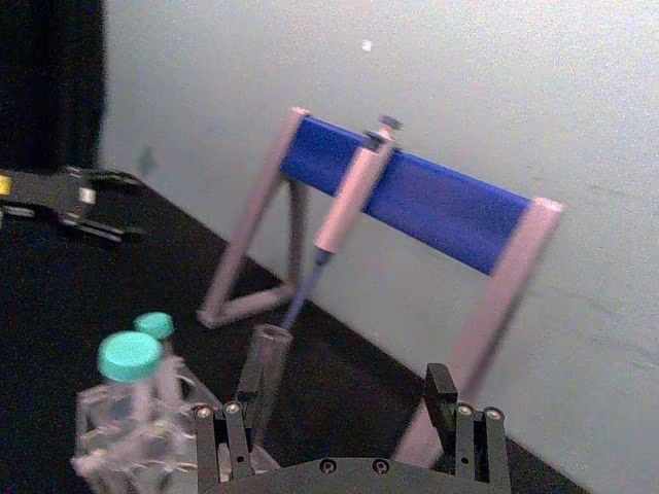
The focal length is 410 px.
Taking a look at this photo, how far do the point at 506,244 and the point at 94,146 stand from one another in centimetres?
102.0

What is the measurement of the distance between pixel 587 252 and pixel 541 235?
0.129 meters

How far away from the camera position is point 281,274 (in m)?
0.666

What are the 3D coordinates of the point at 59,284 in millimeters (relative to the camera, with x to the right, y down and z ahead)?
(-335, 47, 503)

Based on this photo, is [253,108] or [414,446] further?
[253,108]

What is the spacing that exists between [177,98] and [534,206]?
2.275 feet

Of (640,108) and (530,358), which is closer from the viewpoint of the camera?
(640,108)

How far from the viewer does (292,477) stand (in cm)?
9.6

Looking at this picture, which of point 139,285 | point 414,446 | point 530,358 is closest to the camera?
point 414,446

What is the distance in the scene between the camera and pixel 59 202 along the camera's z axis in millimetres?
399

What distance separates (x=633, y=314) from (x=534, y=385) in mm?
124

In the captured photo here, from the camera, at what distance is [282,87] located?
0.607 meters

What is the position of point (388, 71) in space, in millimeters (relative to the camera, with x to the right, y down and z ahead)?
(75, -215, 494)

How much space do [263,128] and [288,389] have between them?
0.405 metres

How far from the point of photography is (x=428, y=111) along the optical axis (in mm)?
470

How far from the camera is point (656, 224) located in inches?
14.03

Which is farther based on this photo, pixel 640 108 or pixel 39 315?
pixel 39 315

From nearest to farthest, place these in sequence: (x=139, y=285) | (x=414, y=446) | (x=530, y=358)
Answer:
(x=414, y=446)
(x=530, y=358)
(x=139, y=285)

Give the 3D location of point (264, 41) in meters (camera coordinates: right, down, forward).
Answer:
(-0.096, -0.313, 0.613)

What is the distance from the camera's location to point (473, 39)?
427mm

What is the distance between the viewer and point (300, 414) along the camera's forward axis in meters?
0.413

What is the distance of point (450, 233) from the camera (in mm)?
348

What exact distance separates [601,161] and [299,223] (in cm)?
34.1
